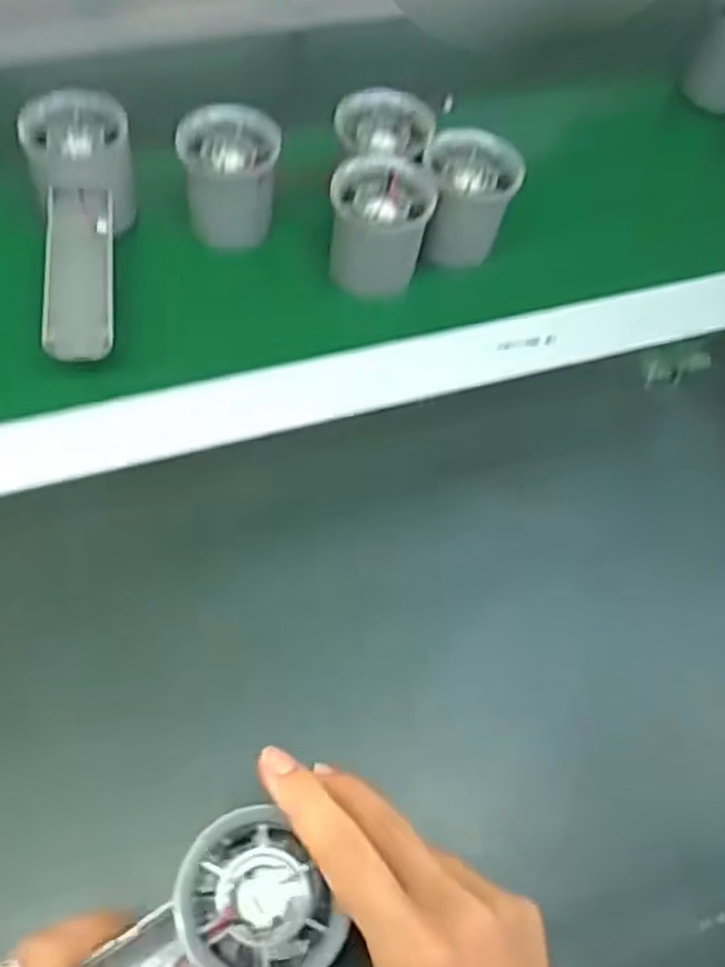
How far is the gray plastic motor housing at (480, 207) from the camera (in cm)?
45.9
